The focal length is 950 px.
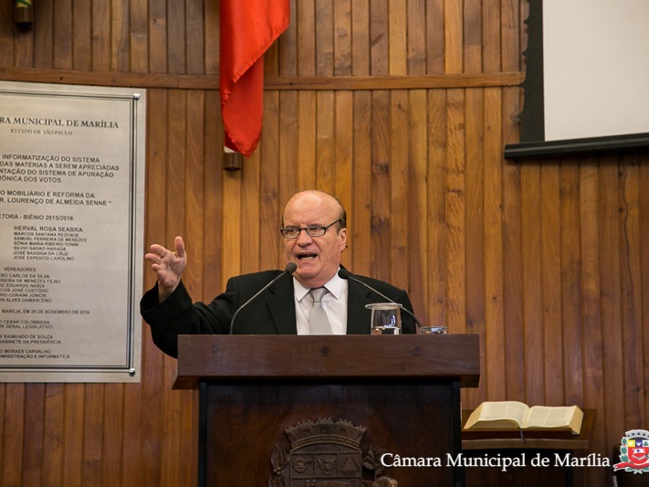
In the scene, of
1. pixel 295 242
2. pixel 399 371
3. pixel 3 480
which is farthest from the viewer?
pixel 3 480

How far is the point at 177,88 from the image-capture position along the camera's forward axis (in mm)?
4827

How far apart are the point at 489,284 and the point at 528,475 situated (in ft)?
3.14

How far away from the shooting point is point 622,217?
4.74m

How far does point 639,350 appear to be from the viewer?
4656 millimetres

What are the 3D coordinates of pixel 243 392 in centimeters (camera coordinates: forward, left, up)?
(256, 22, -40)

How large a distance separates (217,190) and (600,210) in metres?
1.92

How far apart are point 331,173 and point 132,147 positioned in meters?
1.01

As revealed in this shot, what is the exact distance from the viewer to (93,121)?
477 cm

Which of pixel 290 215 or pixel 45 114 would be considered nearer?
pixel 290 215

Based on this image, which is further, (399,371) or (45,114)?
(45,114)

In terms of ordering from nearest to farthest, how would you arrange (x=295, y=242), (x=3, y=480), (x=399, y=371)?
(x=399, y=371), (x=295, y=242), (x=3, y=480)

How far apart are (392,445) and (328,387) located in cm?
23

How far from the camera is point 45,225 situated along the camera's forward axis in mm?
4671

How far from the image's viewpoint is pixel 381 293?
11.4 ft

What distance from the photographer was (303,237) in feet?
11.5

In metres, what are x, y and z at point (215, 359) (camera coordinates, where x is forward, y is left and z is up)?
(2.50, 0.29, -0.31)

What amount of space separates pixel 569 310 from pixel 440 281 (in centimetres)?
65

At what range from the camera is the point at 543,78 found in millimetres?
4834

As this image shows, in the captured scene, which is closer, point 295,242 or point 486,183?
point 295,242

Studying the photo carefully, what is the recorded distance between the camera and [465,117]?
488 centimetres

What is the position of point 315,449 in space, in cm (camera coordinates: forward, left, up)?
(249, 2, -54)

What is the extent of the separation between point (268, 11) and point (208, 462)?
280 centimetres
